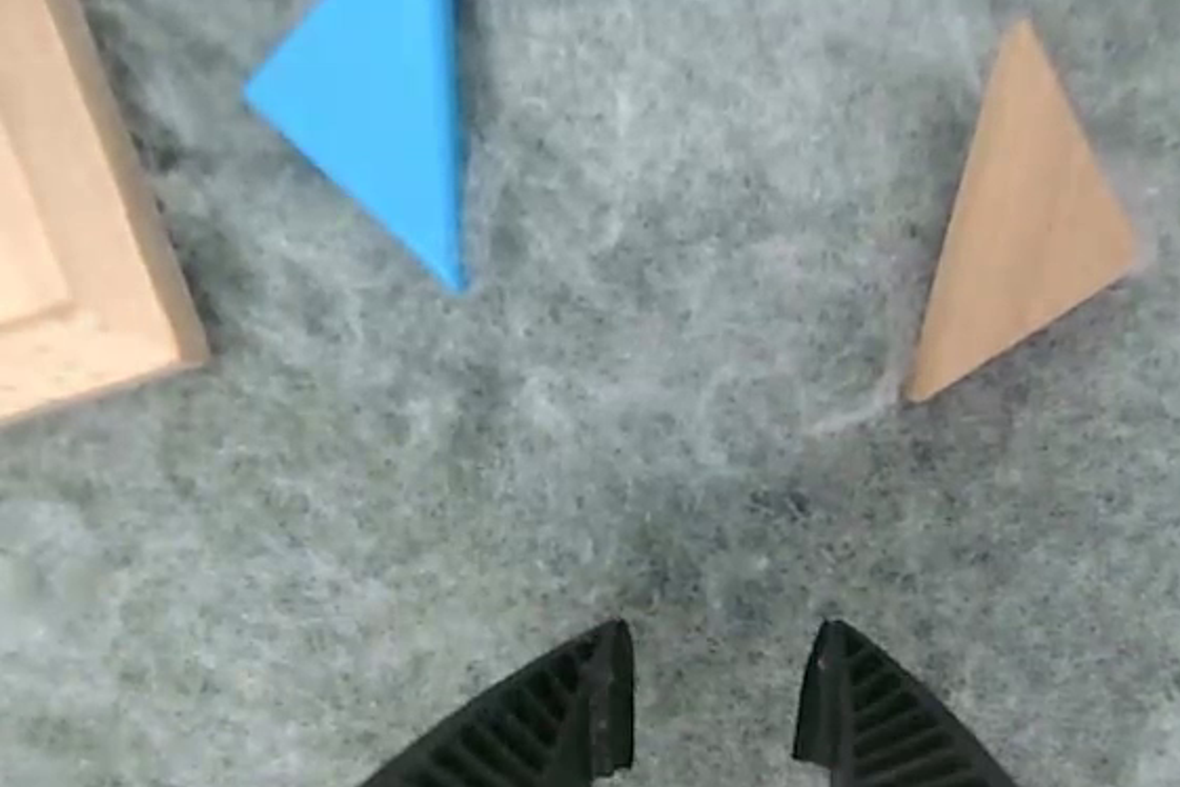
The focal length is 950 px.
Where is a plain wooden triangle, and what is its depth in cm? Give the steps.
Position in the image: (1021, 217)
Endpoints: (954, 206), (1137, 255)
Size in pixels = √((1137 - 954)² + (255 - 206)²) = 189 px
Real size ≈ 2.4 cm
Depth = focal length · real size / size in pixels = 950 · 2.4 / 189 = 12.1 cm
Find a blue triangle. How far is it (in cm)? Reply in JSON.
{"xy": [381, 104], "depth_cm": 11.6}
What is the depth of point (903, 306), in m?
0.132
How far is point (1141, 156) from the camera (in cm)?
13.2
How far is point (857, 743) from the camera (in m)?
0.104
